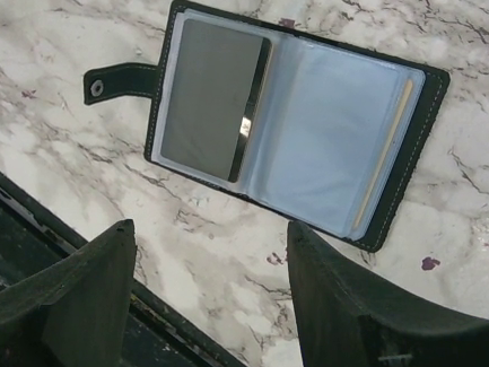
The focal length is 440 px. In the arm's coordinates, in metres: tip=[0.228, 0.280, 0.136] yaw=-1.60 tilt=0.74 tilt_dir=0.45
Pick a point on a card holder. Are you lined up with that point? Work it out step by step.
Card holder: pixel (303, 124)
Where the gripper would land, going straight down: (294, 165)
Error right in the picture ≈ 0.004 m
Error up in the picture ≈ 0.023 m
Picture right, in the arm's axes = (cos(yaw), sin(yaw)) = (cos(-1.60), sin(-1.60)) = (-0.029, -1.000)
Picture up, in the arm's axes = (-sin(yaw), cos(yaw)) = (1.000, -0.029)
Move = error right · picture right + error up · picture up = 0.004 · (-0.029, -1.000) + 0.023 · (1.000, -0.029) = (0.023, -0.005) m
New position = tip + move = (0.228, 0.280) + (0.023, -0.005) = (0.251, 0.275) m
Length of the move = √(0.023² + (-0.005)²) = 0.024 m
Lined up (within 0.02 m)? 0.024 ≥ 0.02, so no
